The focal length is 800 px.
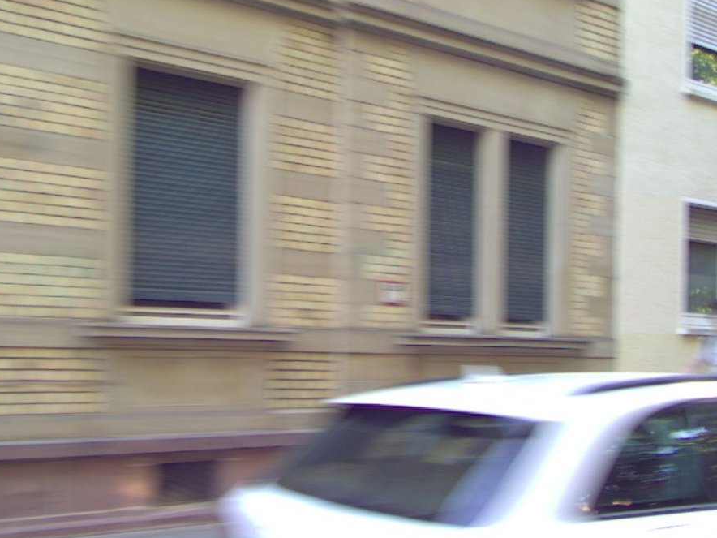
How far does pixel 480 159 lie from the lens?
319 inches

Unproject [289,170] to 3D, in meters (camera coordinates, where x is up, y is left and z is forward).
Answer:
(0.80, 0.59, 6.84)

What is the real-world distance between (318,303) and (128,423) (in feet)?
6.36

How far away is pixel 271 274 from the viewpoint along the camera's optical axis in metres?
6.66

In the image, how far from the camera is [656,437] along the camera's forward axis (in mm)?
2682

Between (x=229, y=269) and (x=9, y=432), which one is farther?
(x=229, y=269)

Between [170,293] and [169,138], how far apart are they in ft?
3.85

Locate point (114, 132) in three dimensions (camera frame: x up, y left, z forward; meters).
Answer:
(0.98, 1.82, 5.92)

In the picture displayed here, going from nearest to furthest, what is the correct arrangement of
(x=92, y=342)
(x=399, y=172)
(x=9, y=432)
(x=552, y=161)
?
1. (x=9, y=432)
2. (x=92, y=342)
3. (x=399, y=172)
4. (x=552, y=161)

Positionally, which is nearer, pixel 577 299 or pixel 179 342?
pixel 179 342

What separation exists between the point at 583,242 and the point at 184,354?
468 centimetres

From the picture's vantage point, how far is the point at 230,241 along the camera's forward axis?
664 centimetres

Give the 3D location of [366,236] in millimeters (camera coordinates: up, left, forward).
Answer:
(267, -58, 7118)

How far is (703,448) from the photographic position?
280cm

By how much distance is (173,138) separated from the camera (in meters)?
6.26

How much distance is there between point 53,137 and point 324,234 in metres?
2.39

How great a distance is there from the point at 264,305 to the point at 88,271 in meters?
1.49

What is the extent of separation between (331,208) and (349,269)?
53cm

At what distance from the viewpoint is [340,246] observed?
22.9 ft

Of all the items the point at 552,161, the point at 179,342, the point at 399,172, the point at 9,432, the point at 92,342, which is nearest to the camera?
the point at 9,432

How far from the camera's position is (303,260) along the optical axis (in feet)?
22.4

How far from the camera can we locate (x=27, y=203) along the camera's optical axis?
550 centimetres

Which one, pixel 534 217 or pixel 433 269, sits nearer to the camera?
pixel 433 269
